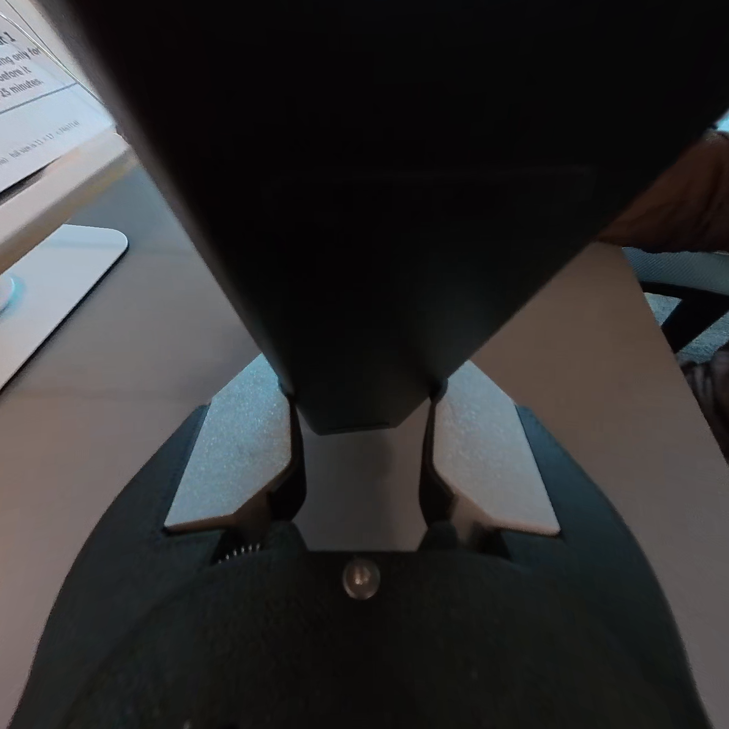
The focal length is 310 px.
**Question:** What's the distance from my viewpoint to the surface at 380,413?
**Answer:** 114 millimeters

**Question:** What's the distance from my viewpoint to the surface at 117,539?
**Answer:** 58 millimeters

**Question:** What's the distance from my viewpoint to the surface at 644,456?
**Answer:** 187 millimeters

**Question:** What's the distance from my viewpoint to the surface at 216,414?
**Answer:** 87 millimeters

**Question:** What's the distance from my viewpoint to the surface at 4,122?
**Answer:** 163 millimeters

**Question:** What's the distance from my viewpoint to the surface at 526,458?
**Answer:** 75 millimeters

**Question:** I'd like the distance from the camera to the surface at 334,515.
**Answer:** 162 millimeters

